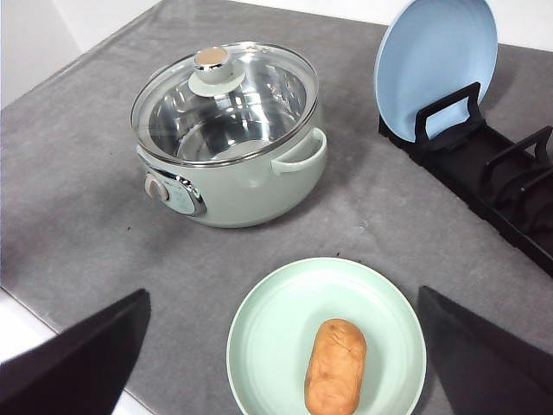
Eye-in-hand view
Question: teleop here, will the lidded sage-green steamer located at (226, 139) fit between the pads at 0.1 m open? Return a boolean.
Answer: False

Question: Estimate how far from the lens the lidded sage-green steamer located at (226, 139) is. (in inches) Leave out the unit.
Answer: 22.9

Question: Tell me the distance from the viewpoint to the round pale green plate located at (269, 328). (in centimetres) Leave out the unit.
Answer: 43.3

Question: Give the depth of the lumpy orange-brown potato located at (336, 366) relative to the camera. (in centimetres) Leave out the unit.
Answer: 35.8

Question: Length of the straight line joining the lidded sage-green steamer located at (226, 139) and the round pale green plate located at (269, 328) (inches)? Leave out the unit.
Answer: 11.3

